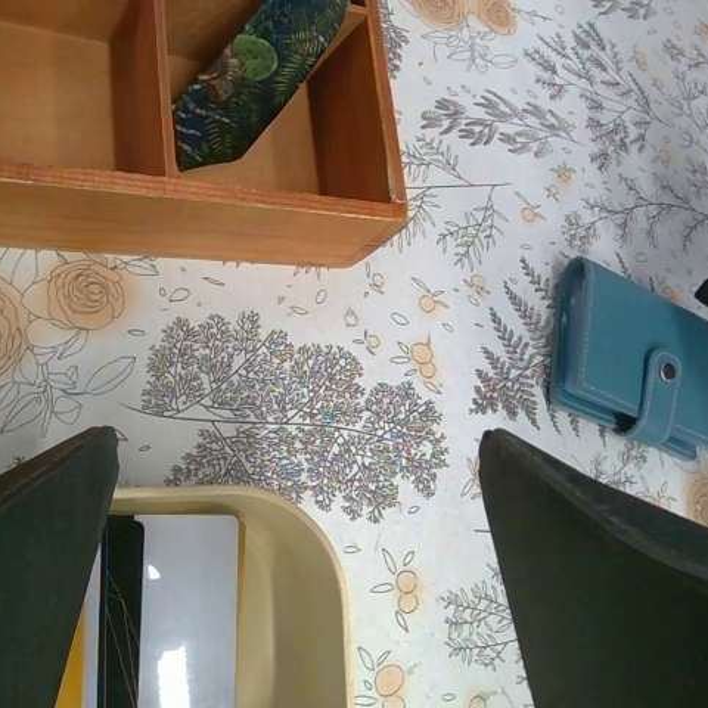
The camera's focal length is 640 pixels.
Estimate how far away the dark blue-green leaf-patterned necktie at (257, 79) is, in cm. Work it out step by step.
Physical span ≈ 2.9 cm
Edge pixels: (224, 51), (285, 102)
Span in the image = √((285 - 224)² + (102 - 51)²) = 80 px
Depth = focal length · physical span / span in the image = 640 · 2.9 / 80 = 23.2 cm
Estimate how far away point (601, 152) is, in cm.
36.5
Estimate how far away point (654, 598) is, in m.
0.076
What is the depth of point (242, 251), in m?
0.242
